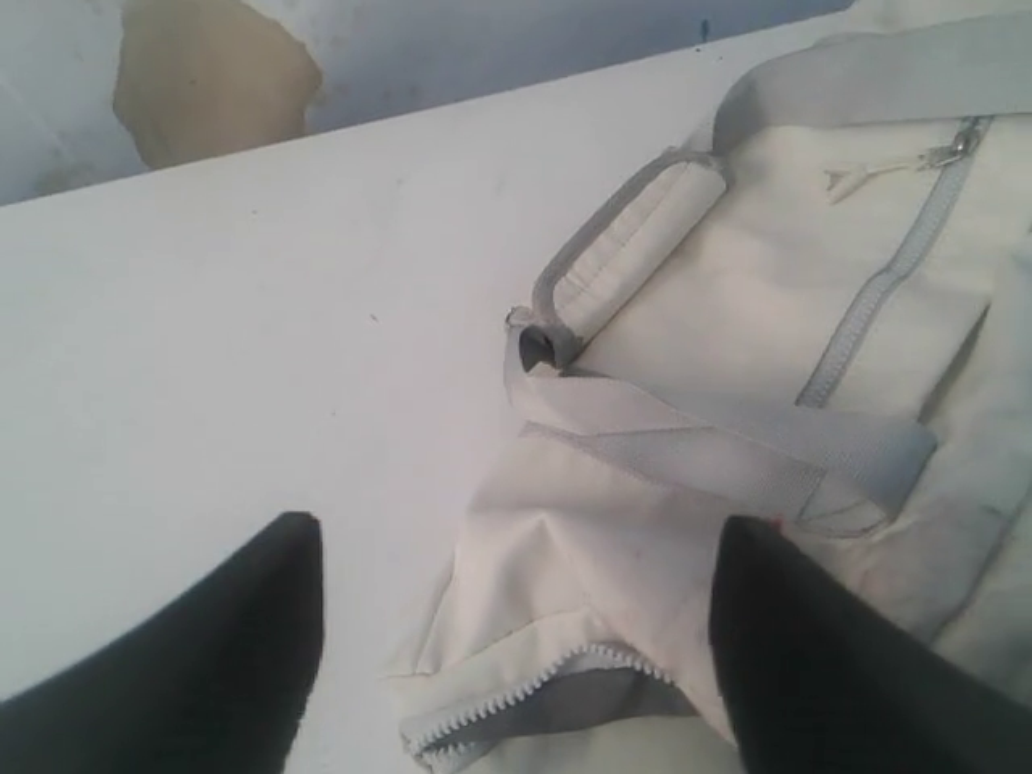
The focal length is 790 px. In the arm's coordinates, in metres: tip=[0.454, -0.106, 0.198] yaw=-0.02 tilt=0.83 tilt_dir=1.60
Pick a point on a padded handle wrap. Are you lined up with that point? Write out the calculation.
Padded handle wrap: pixel (629, 242)
Spot straight below the gripper: (540, 667)
Error right in the image ≈ 0.045 m
Error up in the image ≈ 0.200 m
Image right, in the arm's axes = (cos(yaw), sin(yaw)) = (cos(-0.02), sin(-0.02)) = (1.000, -0.020)
Image up, in the arm's axes = (-sin(yaw), cos(yaw)) = (0.020, 1.000)
Move = error right × image right + error up × image up = 0.045 × (1.000, -0.020) + 0.200 × (0.020, 1.000) = (0.049, 0.199) m
New position = tip + move = (0.454, -0.106) + (0.049, 0.199) = (0.503, 0.093) m
Length of the move = √(0.049² + 0.199²) = 0.205 m
Lined up (within 0.02 m)? 0.205 ≥ 0.02, so no
